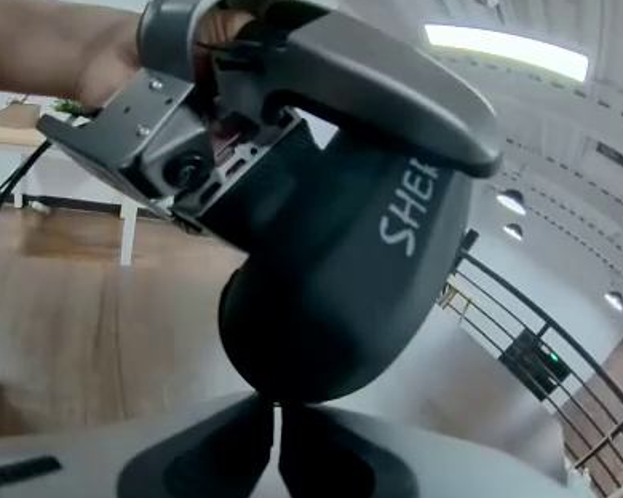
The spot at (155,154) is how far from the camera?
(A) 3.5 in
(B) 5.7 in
(A) 3.5 in
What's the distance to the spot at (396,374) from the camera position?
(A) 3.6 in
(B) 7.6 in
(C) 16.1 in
(C) 16.1 in
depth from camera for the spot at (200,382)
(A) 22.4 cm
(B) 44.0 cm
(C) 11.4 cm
(A) 22.4 cm
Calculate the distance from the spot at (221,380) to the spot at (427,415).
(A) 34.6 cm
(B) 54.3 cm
(A) 34.6 cm
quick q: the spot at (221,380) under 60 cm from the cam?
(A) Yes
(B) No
(A) Yes
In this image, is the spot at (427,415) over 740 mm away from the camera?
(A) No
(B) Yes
(A) No
